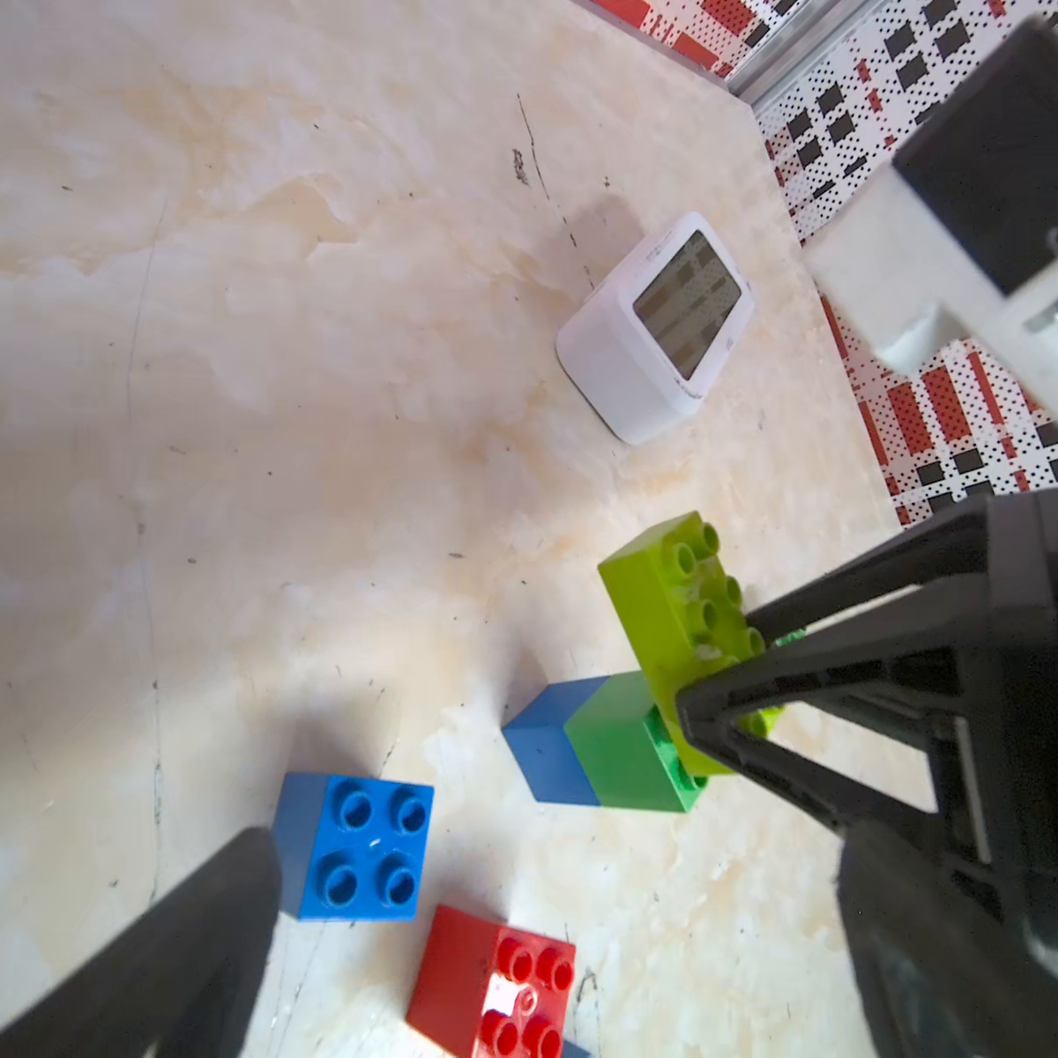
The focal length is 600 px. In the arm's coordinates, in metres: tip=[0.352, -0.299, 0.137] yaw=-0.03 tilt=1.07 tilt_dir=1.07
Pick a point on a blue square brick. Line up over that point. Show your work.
Blue square brick: pixel (358, 844)
Spot straight below the gripper: (350, 844)
Error right in the image ≈ 0.002 m
Error up in the image ≈ 0.000 m
Image right, in the arm's axes = (cos(yaw), sin(yaw)) = (cos(-0.03), sin(-0.03)) = (1.000, -0.030)
Image up, in the arm's axes = (-sin(yaw), cos(yaw)) = (0.030, 1.000)
Move = error right × image right + error up × image up = 0.002 × (1.000, -0.030) + 0.000 × (0.030, 1.000) = (0.002, 0.000) m
Target = tip + move = (0.352, -0.299) + (0.002, 0.000) = (0.354, -0.299) m
Length of the move = √(0.002² + 0.000²) = 0.002 m
Lined up before the move (within 0.02 m)? 0.002 < 0.02, so yes
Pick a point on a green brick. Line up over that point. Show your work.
Green brick: pixel (624, 756)
Spot straight below the gripper: (350, 844)
Error right in the image ≈ 0.078 m
Error up in the image ≈ 0.023 m
Image right, in the arm's axes = (cos(yaw), sin(yaw)) = (cos(-0.03), sin(-0.03)) = (1.000, -0.030)
Image up, in the arm's axes = (-sin(yaw), cos(yaw)) = (0.030, 1.000)
Move = error right × image right + error up × image up = 0.078 × (1.000, -0.030) + 0.023 × (0.030, 1.000) = (0.079, 0.021) m
Target = tip + move = (0.352, -0.299) + (0.079, 0.021) = (0.431, -0.278) m
Length of the move = √(0.079² + 0.021²) = 0.082 m
Lined up before the move (within 0.02 m)? 0.082 ≥ 0.02, so no
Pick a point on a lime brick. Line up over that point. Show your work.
Lime brick: pixel (664, 604)
Spot straight below the gripper: (350, 844)
Error right in the image ≈ 0.050 m
Error up in the image ≈ 0.055 m
Image right, in the arm's axes = (cos(yaw), sin(yaw)) = (cos(-0.03), sin(-0.03)) = (1.000, -0.030)
Image up, in the arm's axes = (-sin(yaw), cos(yaw)) = (0.030, 1.000)
Move = error right × image right + error up × image up = 0.050 × (1.000, -0.030) + 0.055 × (0.030, 1.000) = (0.052, 0.053) m
Target = tip + move = (0.352, -0.299) + (0.052, 0.053) = (0.404, -0.246) m
Length of the move = √(0.052² + 0.053²) = 0.074 m
Lined up before the move (within 0.02 m)? 0.074 ≥ 0.02, so no
